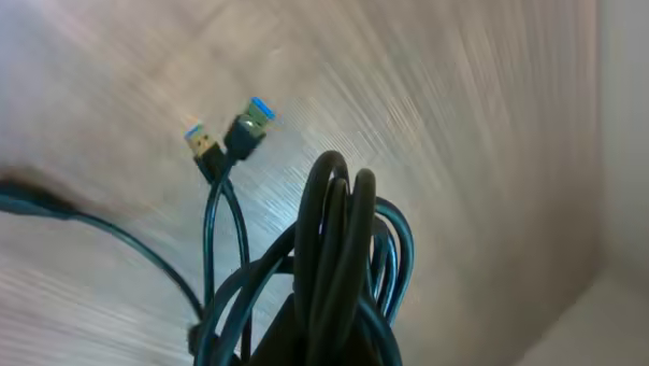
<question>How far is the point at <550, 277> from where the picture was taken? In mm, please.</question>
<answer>658</answer>
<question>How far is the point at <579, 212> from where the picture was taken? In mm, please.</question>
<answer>587</answer>
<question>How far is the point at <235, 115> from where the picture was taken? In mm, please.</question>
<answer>236</answer>
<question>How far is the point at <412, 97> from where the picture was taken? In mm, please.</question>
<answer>303</answer>
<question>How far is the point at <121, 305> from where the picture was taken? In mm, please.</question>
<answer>256</answer>
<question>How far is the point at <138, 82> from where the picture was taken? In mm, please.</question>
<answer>200</answer>
